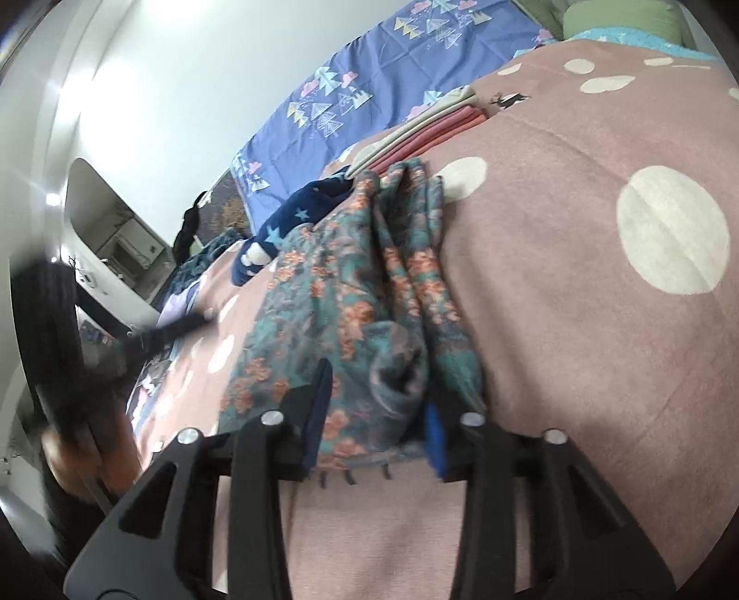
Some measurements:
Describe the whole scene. A black gripper reaches toward a green and orange floral cloth lying on a pink surface with white spots, which looks like a bed. Behind the cloth are other folded fabrics and blue fabric printed with trees, next to a white wall. On the left, another dark, blurry device is near a hand, and the room is visible beyond it.
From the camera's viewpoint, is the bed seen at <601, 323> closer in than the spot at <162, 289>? yes
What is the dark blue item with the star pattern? A piece of folded or bunched fabric
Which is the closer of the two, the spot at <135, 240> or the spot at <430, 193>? the spot at <430, 193>
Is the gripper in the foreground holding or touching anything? Its jaws are at a folded floral cloth and appear to be gripping part of it.
